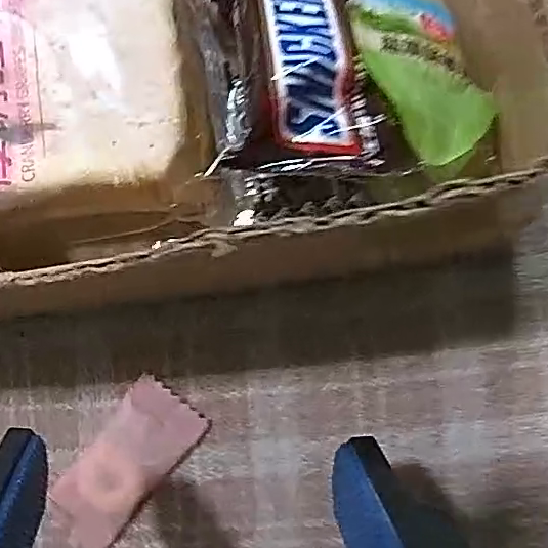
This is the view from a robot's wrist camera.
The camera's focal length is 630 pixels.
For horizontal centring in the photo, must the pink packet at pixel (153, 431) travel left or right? Right.
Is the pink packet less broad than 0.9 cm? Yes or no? No.
